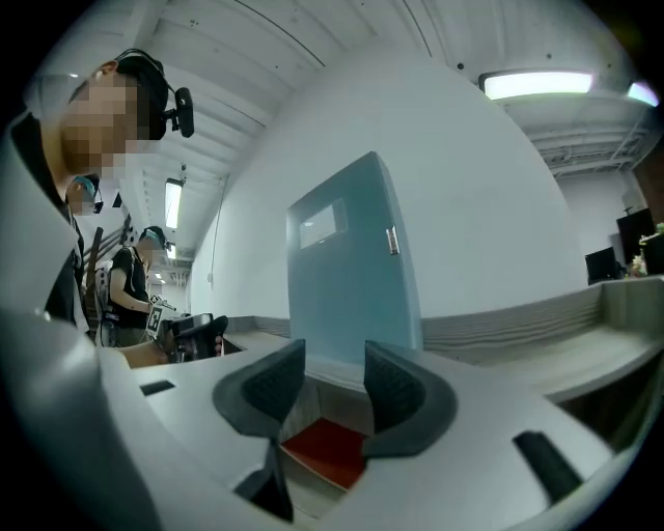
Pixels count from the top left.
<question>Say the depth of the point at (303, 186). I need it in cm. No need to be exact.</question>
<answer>Approximately 50 cm.</answer>
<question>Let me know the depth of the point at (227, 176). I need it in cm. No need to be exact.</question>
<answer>It's roughly 173 cm from the lens.</answer>
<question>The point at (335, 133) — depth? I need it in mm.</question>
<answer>I'd estimate 447 mm.</answer>
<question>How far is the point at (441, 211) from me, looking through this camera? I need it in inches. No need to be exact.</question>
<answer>It's roughly 9 in from the lens.</answer>
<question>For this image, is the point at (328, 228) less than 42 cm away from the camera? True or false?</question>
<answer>true</answer>
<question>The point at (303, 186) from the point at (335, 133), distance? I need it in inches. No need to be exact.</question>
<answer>Straight line: 9 in.</answer>
